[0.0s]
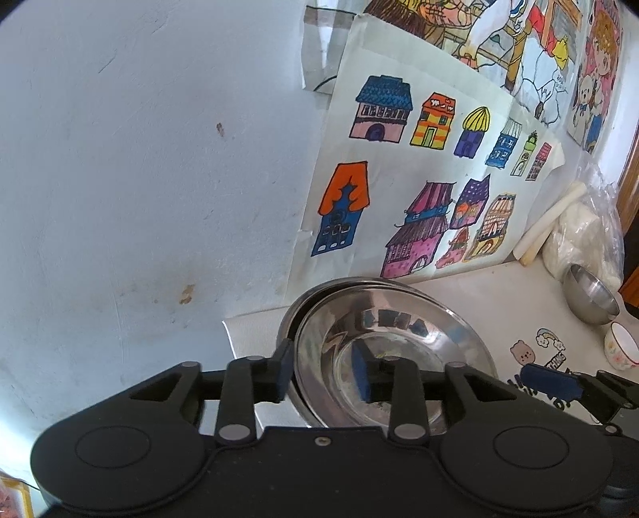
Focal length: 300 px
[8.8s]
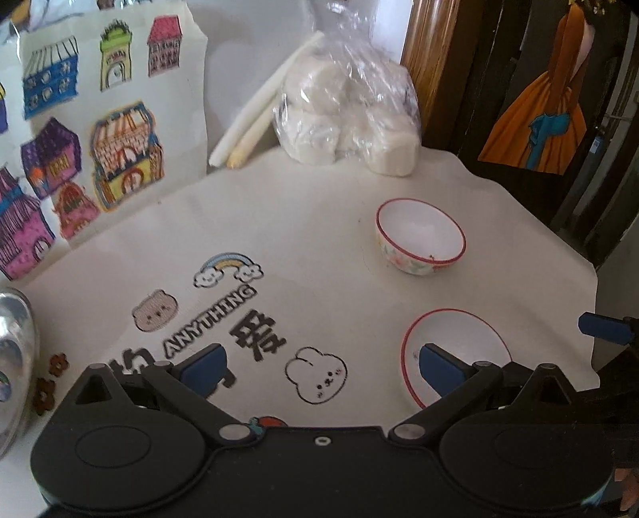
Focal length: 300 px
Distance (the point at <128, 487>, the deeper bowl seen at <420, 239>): 0.298 meters
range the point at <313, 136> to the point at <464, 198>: 0.225 meters
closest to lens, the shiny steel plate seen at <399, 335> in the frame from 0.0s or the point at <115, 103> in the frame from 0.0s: the point at <115, 103> in the frame from 0.0s
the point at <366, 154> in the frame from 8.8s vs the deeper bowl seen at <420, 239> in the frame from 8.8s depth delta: 0.072 meters
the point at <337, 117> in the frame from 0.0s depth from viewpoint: 0.169 meters
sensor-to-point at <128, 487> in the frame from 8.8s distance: 0.035 meters
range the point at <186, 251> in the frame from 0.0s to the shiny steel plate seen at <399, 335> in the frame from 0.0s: 0.166 meters
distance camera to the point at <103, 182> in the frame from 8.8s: 0.230 meters
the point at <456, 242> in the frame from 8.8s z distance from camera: 0.265 meters
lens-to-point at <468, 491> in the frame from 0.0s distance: 0.039 meters
